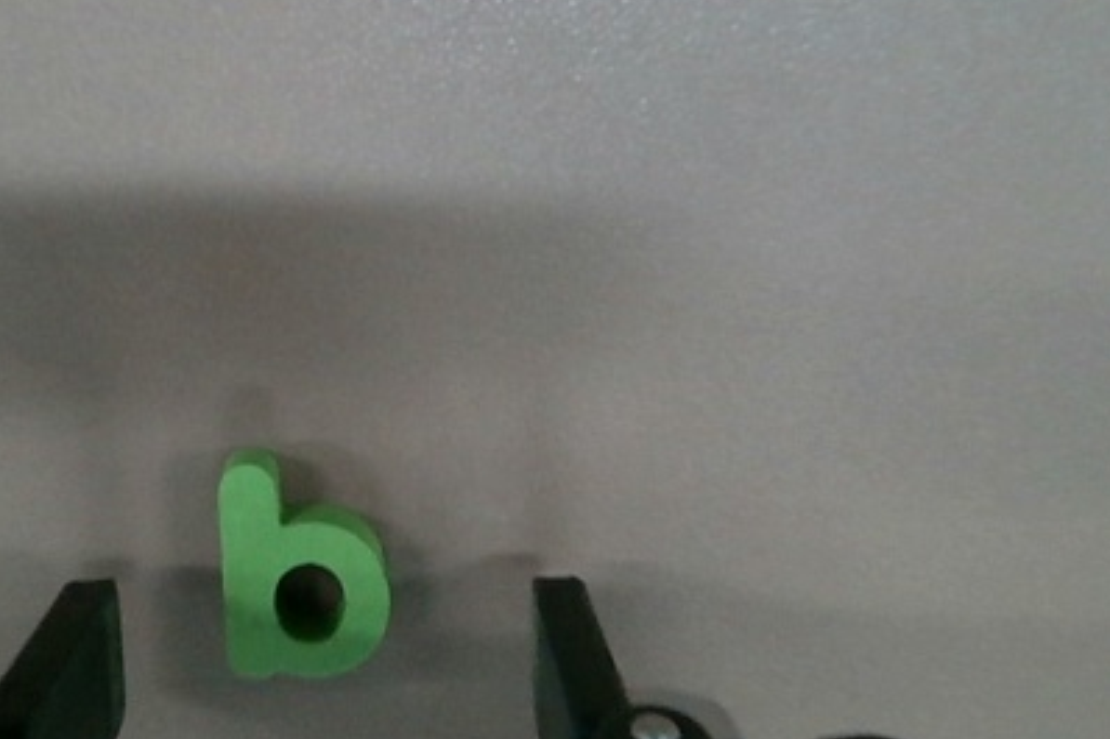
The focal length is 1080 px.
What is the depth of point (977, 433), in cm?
16.2
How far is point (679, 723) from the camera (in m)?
0.112
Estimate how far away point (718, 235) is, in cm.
15.8
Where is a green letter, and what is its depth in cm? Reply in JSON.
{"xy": [308, 587], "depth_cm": 15.9}
